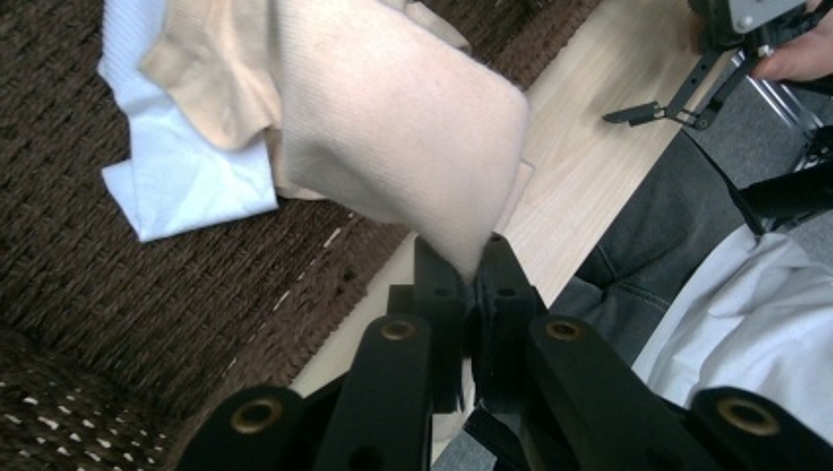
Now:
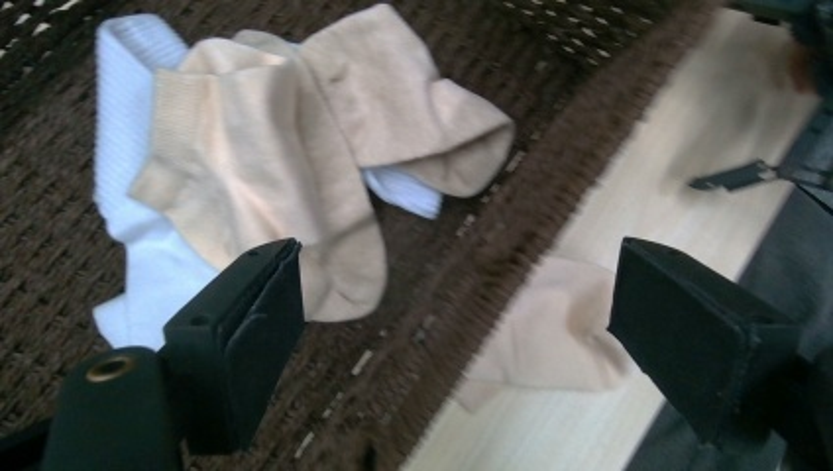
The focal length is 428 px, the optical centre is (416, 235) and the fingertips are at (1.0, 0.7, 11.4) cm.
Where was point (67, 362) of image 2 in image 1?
[74, 216]
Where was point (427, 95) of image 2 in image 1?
[404, 10]
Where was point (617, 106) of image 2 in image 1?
[549, 34]
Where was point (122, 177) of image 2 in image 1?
[130, 52]
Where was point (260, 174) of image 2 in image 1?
[263, 61]
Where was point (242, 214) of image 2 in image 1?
[245, 94]
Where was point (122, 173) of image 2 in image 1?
[130, 48]
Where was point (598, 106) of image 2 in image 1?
[537, 37]
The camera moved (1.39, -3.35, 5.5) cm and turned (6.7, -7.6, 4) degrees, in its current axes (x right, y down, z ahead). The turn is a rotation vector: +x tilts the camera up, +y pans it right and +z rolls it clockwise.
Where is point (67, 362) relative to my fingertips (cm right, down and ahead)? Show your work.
Same point in image 1: (74, 216)
Lens distortion: small
Corrected for the turn = (74, 216) rotated by (-6.7, 7.6, -4) degrees = (158, 286)
Disparity in x = 158 - 67 = 91 px
Pixels from centre = 158 - 416 = -258 px
Depth = (focal length * move right - pixels from centre * move ahead) / disparity = (428 * 1.39 - (-258) * 5.5) / 91 = (594.92 - (-1419)) / 91 = 2013.92 / 91 = 22.1 cm
Right of the camera ≈ -18.2 cm
Down from the camera ≈ 6.6 cm
Offset = (right, down, depth) - fingertips = (-18.2, 6.6, 22.1) - (1.0, 0.7, 11.4) = (-19.2, 5.9, 10.7) cm
Between the fingers? no
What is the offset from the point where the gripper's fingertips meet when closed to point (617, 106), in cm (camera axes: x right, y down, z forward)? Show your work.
Same point in image 1: (549, 34)
Lens distortion: small
Corrected for the turn = (549, 34) rotated by (-6.7, 7.6, -4) degrees = (593, 74)
Disparity in y = 74 - 106 = -32 px
Pixels from centre = 74 - 235 = -161 px
Depth = (focal length * move down - pixels from centre * move ahead) / disparity = (428 * (-3.35) - (-161) * 5.5) / (-32) = (-1433.8 - (-885.5)) / (-32) = -548.3 / (-32) = 17.1 cm
Right of the camera = (x - centre x) * depth / focal length = (617 - 416) * 17.1 / 428 = 8.0 cm
Down from the camera = (y - centre y) * depth / focal length = (106 - 235) * 17.1 / 428 = -5.2 cm
Offset = (right, down, depth) - fingertips = (8.0, -5.2, 17.1) - (1.0, 0.7, 11.4) = (7.0, -5.9, 5.7) cm
Between the fingers? no
